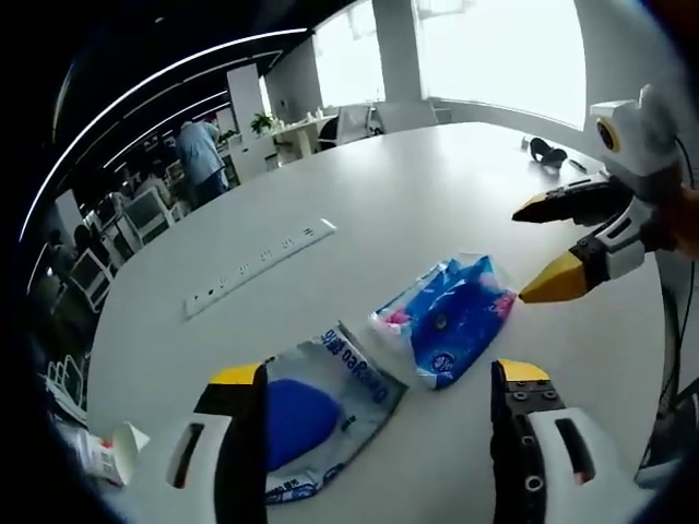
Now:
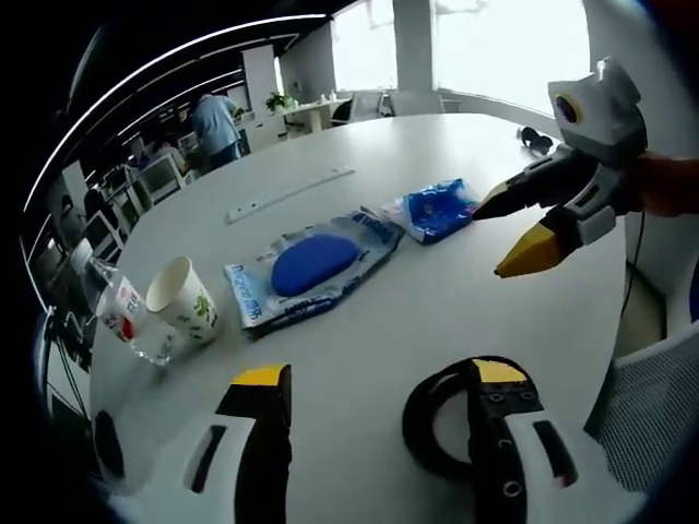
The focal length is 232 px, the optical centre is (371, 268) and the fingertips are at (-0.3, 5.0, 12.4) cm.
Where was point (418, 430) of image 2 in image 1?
out of view
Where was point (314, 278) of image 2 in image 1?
[285, 452]
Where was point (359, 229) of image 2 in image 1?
[339, 368]
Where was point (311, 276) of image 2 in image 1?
[282, 449]
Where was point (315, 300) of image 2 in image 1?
[290, 487]
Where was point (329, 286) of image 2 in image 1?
[306, 465]
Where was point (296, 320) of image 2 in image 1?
[273, 503]
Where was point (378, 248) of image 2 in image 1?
[368, 410]
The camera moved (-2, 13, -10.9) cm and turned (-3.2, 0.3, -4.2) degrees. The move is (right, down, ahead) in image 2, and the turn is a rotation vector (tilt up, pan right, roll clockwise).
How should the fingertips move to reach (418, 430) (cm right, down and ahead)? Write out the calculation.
In image 1: out of view, so can't triangulate
Depth by eye: about 14.1 cm
Right of the camera: about 3.5 cm
Down from the camera: about 12.2 cm
Offset = (right, down, depth) - fingertips = (3.5, 12.2, 14.1) - (-0.3, 5.0, 12.4) = (3.8, 7.2, 1.7) cm
Would closing now pinch that exact spot? no
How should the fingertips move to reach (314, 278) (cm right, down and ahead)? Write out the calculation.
In image 1: (285, 452)
Lens distortion: too large to triangulate
Depth by eye: about 24.9 cm
Right of the camera: about -6.4 cm
Down from the camera: about 1.1 cm
Offset = (right, down, depth) - fingertips = (-6.4, 1.1, 24.9) - (-0.3, 5.0, 12.4) = (-6.1, -3.9, 12.5) cm
Would closing now pinch that exact spot? no
